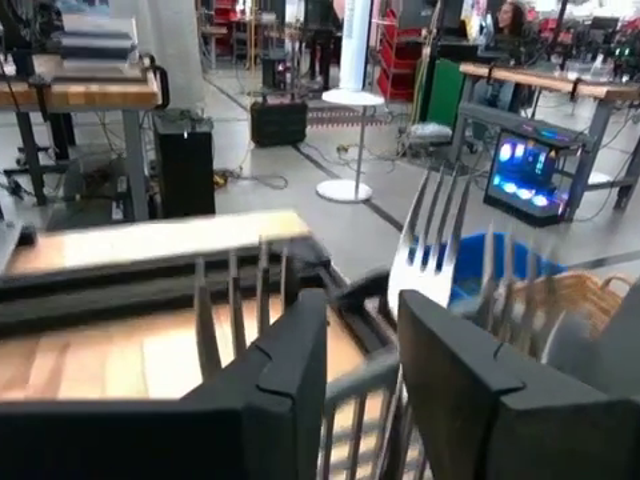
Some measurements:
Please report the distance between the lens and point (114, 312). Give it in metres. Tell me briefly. Estimated at 0.37 meters.
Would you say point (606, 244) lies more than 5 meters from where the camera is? No.
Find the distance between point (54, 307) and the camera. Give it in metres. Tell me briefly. 0.36 meters or so.
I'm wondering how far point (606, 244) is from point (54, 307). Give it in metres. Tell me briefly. Looks like 2.78 meters.
